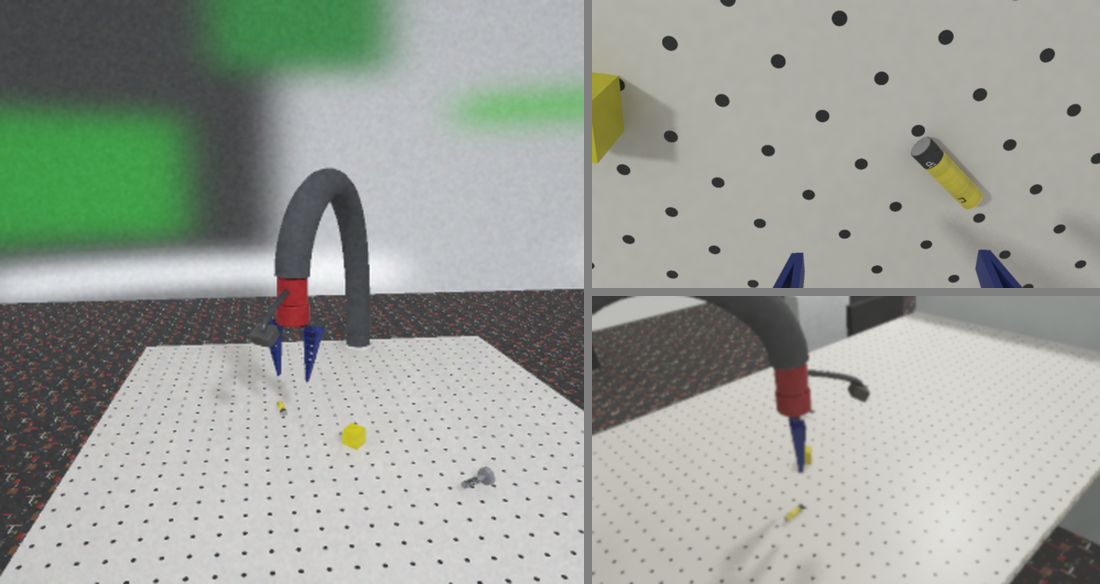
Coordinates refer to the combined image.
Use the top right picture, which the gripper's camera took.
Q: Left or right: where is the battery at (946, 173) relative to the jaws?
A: Right
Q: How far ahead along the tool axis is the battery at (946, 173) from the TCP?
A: 3.3 in
